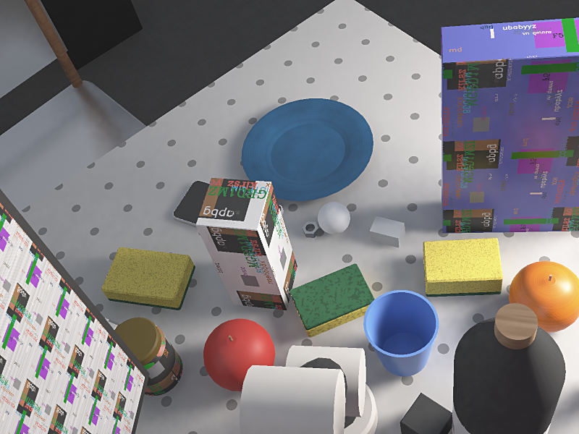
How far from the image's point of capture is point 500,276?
0.866 metres

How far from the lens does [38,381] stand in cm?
59.8

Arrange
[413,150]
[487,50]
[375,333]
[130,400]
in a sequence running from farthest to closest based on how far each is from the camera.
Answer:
1. [413,150]
2. [375,333]
3. [130,400]
4. [487,50]

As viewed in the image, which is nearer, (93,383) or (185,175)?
(93,383)

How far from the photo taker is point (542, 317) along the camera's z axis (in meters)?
0.811

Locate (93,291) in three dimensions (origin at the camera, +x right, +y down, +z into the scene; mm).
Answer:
(-266, 101, 1000)

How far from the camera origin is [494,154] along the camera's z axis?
2.692 feet

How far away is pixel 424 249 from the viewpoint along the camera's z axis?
905 millimetres

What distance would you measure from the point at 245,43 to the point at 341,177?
1717mm

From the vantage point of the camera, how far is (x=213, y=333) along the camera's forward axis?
0.856 metres

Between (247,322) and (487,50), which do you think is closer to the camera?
(487,50)

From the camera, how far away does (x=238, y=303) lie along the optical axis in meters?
0.945

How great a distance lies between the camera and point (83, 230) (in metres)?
1.064

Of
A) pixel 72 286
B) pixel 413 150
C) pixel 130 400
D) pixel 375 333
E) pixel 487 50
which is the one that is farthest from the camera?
pixel 413 150

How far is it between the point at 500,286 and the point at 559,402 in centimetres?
14.7

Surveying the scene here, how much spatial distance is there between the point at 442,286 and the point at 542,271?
119mm

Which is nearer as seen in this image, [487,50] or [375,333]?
[487,50]

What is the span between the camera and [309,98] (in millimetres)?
1117

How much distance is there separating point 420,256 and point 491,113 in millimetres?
241

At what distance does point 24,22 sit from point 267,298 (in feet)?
3.859

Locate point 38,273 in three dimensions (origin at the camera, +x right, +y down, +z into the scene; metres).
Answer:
(-0.203, 0.046, 0.598)

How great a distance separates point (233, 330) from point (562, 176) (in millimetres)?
414

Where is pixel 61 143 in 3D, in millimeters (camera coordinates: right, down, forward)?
(-569, -183, 1840)
